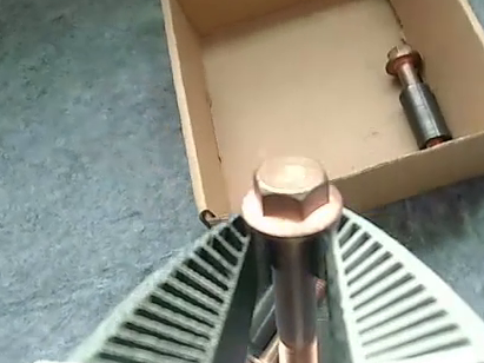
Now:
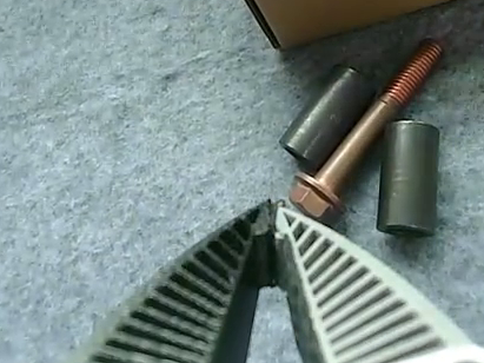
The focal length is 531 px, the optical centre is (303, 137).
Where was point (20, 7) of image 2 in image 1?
[17, 206]
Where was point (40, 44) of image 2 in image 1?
[36, 239]
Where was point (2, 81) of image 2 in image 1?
[3, 272]
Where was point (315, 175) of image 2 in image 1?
[260, 356]
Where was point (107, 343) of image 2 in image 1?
on the gripper
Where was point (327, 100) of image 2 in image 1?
[269, 298]
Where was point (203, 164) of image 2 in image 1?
hidden
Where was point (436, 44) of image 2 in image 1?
hidden
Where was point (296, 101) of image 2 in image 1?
hidden
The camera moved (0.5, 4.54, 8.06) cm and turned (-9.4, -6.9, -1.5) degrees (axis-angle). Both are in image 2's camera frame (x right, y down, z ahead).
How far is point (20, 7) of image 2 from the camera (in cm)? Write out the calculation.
Match in image 1: (17, 206)
Lens distortion: small
With the camera's turn undone = (17, 206) rotated by (9.4, 6.9, 1.5) degrees = (96, 111)
Parallax in y = 111 − 7 = 104 px
Pixels from centre = 111 − 137 = -26 px
Depth = (focal length × move down − pixels from centre × move ahead) ÷ parallax = (531 × 4.54 − (-26) × 8.06) ÷ 104 = (2410.74 − (-209.56)) ÷ 104 = 2620.3 ÷ 104 = 25.2 cm
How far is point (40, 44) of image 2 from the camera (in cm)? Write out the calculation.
Match in image 1: (36, 239)
Lens distortion: small
With the camera's turn undone = (36, 239) rotated by (9.4, 6.9, 1.5) degrees = (114, 142)
Parallax in y = 142 − 44 = 98 px
Pixels from centre = 142 − 137 = 5 px
Depth = (focal length × move down − pixels from centre × move ahead) ÷ parallax = (531 × 4.54 − 5 × 8.06) ÷ 98 = (2410.74 − 40.3) ÷ 98 = 2370.44 ÷ 98 = 24.2 cm
